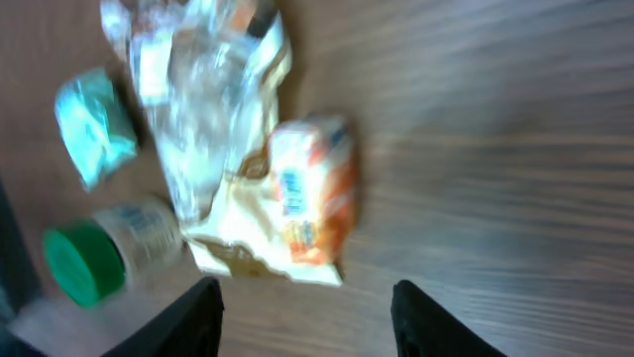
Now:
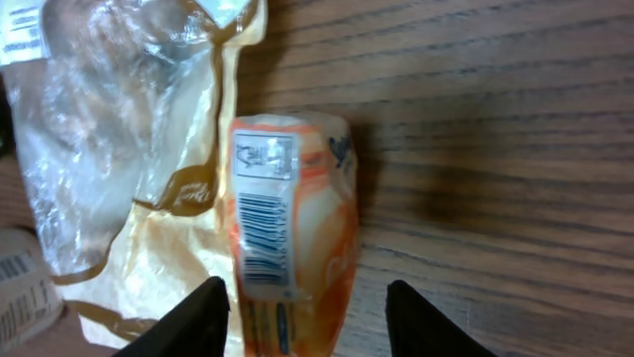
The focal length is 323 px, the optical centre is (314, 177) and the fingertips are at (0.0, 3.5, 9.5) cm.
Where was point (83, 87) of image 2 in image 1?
[190, 109]
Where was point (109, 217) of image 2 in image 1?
[209, 184]
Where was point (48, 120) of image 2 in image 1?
[172, 128]
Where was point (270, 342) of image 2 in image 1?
[304, 242]
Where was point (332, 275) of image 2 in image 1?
[331, 207]
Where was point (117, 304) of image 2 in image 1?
[219, 235]
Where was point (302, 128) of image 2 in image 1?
[308, 130]
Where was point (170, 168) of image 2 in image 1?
[242, 152]
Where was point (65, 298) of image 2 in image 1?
[189, 233]
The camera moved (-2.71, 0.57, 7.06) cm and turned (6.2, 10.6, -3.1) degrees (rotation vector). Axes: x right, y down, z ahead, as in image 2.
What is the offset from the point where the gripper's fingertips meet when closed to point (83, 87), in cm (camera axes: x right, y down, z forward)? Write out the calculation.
Same point in image 1: (190, 109)
Lens distortion: small
With the camera's turn undone = (190, 109) rotated by (-6.2, -10.6, 3.1) degrees = (122, 132)
Shift in y = 132 − 87 = 45 px
Pixels from centre = 132 − 177 = -45 px
Depth = (focal length × move down − pixels from centre × move ahead) / shift = (323 × 0.57 − (-45) × 7.06) / 45 = (184.11 − (-317.7)) / 45 = 501.81 / 45 = 11.2 cm
Right of the camera = (x − centre x) × depth / focal length = (83 − 314) × 11.2 / 323 = -8.0 cm
Down from the camera = (y − centre y) × depth / focal length = (87 − 177) × 11.2 / 323 = -3.1 cm
From the fingertips = (right, down, depth) − fingertips = (-8.0, -3.1, 11.2) − (0.0, 3.5, 9.5) = (-8.0, -6.6, 1.7) cm
Is that point where the fingertips would close? no
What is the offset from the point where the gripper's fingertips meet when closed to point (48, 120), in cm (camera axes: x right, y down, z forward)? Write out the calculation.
Same point in image 1: (172, 128)
Lens distortion: small
With the camera's turn undone = (172, 128) rotated by (-6.2, -10.6, 3.1) degrees = (98, 150)
Shift in x = 98 − 48 = 50 px
Pixels from centre = 98 − 314 = -216 px
Depth = (focal length × move right − pixels from centre × move ahead) / shift = (323 × (-2.71) − (-216) × 7.06) / 50 = (-875.33 − (-1524.96)) / 50 = 649.63 / 50 = 13.0 cm
Right of the camera ≈ -10.9 cm
Down from the camera ≈ -2.3 cm
From the fingertips = (right, down, depth) − fingertips = (-10.9, -2.3, 13.0) − (0.0, 3.5, 9.5) = (-10.9, -5.8, 3.5) cm
Is that point where the fingertips would close? no
